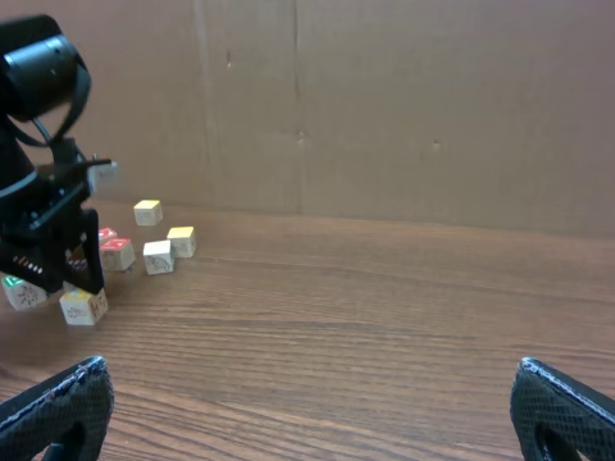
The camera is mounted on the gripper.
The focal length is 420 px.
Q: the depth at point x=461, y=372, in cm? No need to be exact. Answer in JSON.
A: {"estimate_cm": 34}
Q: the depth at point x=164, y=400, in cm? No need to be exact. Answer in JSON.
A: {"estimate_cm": 33}
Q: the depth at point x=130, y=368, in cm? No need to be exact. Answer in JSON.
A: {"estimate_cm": 36}
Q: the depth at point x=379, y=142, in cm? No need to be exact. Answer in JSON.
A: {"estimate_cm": 58}
